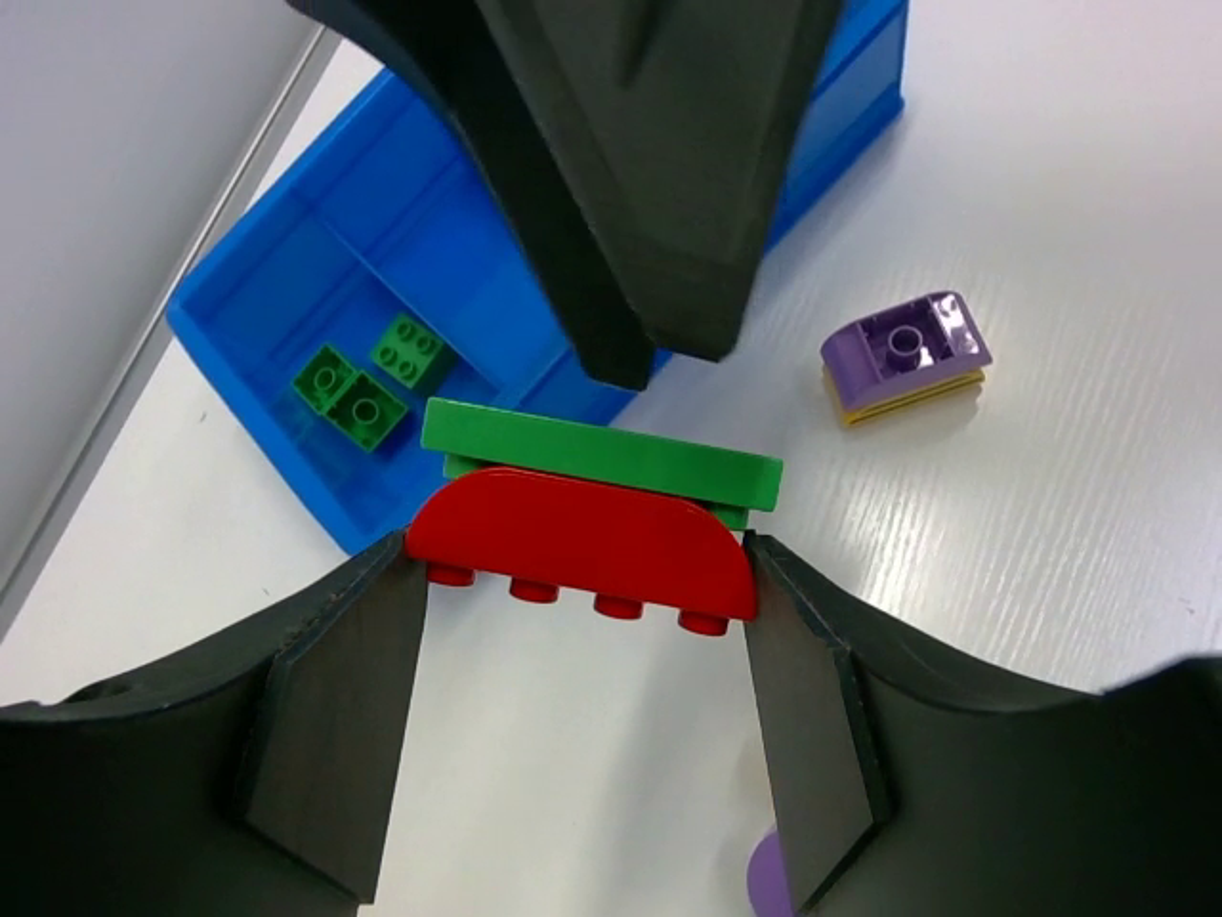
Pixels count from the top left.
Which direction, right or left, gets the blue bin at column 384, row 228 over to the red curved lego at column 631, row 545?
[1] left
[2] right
2

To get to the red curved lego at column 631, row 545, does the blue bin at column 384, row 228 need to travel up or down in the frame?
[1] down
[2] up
1

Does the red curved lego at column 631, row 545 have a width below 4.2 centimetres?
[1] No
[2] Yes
2

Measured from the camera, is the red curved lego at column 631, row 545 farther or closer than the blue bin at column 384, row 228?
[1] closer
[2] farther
1

